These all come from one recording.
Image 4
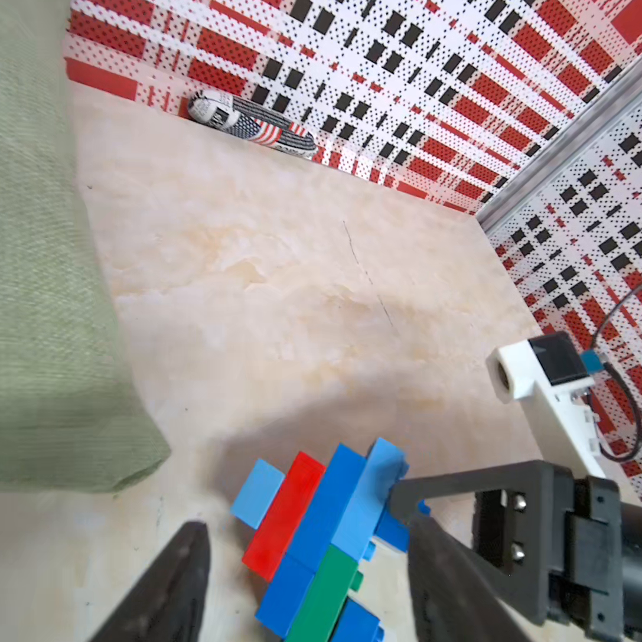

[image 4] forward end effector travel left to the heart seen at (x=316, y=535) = 8cm
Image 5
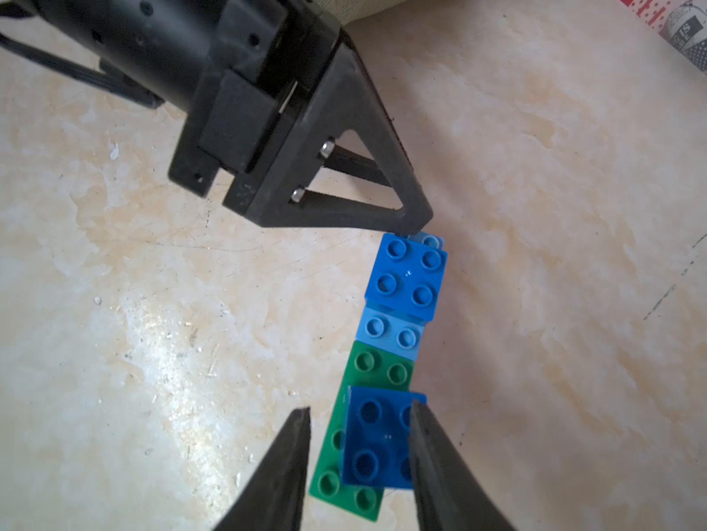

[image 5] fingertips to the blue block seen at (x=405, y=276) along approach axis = 6cm
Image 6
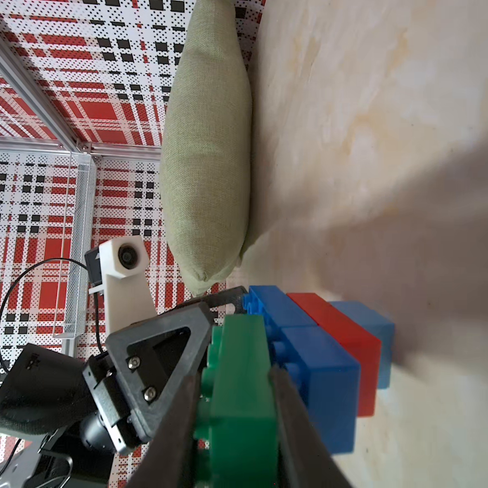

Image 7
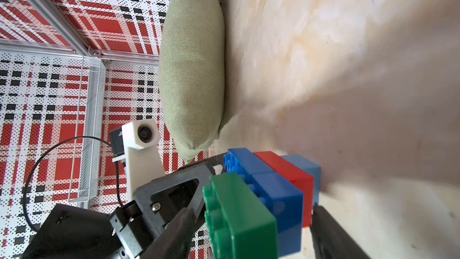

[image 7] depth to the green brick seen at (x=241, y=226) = 7cm
